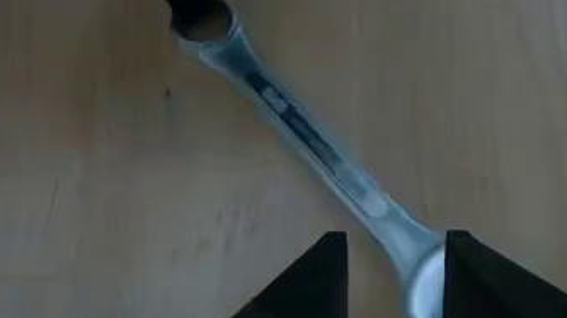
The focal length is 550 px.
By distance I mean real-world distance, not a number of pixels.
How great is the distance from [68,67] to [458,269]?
5.78 inches

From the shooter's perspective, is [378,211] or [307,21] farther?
[307,21]

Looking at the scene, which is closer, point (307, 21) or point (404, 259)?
point (404, 259)

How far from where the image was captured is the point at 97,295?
0.163m

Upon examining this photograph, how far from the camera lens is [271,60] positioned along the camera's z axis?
0.185 meters

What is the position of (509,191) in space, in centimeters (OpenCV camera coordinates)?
(7.2, 1.0, 16.8)

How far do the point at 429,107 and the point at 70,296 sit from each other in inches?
4.84

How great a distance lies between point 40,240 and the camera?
6.65 inches

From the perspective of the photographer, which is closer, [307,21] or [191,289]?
[191,289]

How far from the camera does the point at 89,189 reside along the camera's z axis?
0.568 ft

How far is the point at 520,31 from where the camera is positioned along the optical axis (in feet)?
0.608

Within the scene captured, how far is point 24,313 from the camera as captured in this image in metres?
0.163

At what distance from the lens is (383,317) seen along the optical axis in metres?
0.158

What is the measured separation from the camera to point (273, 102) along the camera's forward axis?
179mm

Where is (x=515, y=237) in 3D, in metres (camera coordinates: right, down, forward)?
(0.072, 0.024, 0.164)

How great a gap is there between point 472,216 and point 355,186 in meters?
0.038

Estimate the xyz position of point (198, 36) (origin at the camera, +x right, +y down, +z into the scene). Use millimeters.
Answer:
(-28, -41, 188)

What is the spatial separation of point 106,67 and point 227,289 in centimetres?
8.3

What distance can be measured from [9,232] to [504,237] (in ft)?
0.487

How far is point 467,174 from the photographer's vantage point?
17.0cm

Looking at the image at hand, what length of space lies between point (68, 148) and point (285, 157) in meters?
0.067
